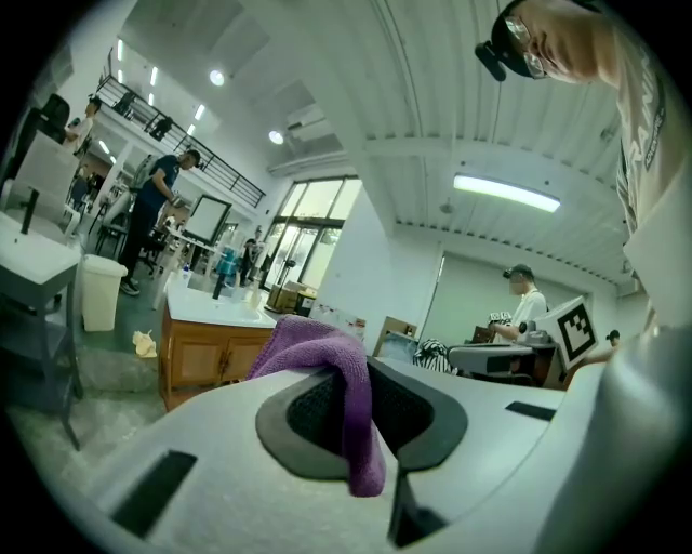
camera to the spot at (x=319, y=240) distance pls 181 in.
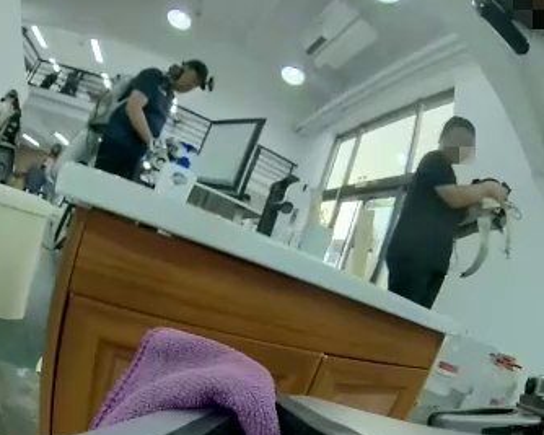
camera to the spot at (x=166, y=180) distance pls 20 in.
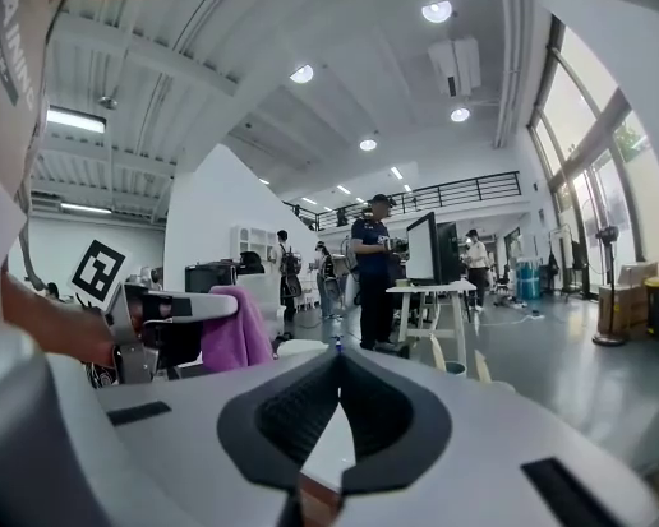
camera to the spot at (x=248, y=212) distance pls 157 in.
